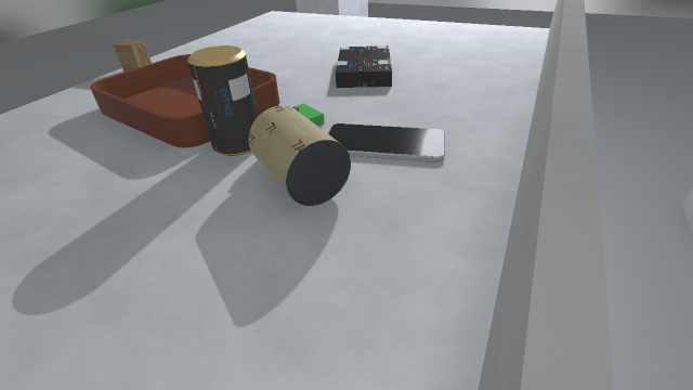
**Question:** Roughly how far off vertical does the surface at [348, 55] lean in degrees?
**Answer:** 90 degrees.

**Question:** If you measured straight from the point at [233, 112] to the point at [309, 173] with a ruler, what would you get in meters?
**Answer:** 0.15m.

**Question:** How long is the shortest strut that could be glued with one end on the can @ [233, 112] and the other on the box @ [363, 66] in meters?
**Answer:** 0.20m.

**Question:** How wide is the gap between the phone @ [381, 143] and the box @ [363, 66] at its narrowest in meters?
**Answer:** 0.15m.

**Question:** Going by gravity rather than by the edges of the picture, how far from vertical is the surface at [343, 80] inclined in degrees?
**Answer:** 0 degrees.

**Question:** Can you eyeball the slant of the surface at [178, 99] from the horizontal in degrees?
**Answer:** 0 degrees.

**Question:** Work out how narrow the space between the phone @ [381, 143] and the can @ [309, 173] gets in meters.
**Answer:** 0.02m.

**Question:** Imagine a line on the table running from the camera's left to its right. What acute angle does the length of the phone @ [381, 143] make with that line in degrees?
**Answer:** 12 degrees.

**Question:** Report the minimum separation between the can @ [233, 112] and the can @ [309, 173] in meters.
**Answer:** 0.04m.

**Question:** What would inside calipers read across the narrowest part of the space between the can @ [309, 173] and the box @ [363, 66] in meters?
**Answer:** 0.22m.

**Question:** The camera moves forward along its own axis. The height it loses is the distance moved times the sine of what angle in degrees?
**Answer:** 37 degrees.

